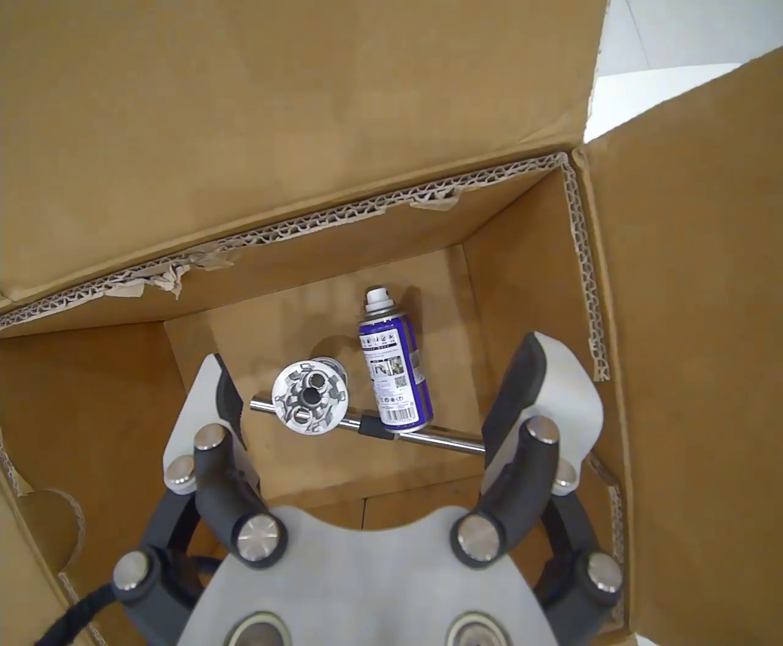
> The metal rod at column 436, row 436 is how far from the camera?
267mm.
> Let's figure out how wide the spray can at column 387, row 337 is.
40mm.
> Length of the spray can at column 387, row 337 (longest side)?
114mm.
